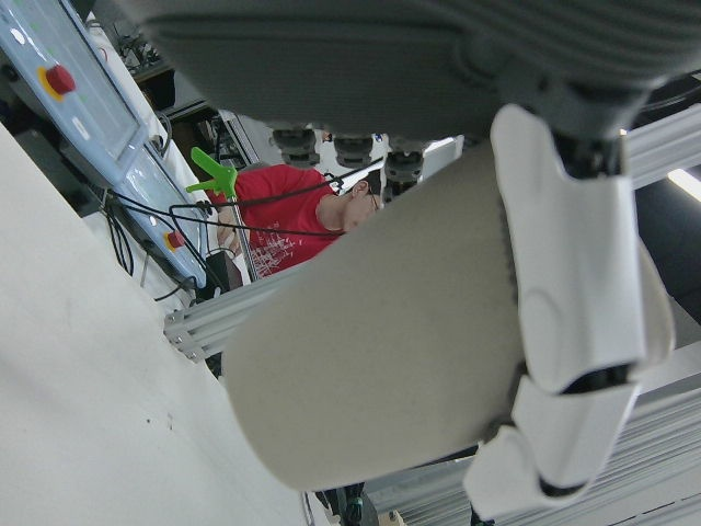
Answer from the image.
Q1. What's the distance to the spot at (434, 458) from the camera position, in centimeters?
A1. 11.2 cm

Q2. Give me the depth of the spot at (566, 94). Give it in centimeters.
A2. 6.7 cm

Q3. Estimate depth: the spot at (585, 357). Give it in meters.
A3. 0.075 m

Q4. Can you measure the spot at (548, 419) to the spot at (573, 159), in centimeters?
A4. 4.3 cm

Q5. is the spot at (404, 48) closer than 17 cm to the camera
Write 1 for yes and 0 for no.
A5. 1

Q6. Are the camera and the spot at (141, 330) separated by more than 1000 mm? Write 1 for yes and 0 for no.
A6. 0

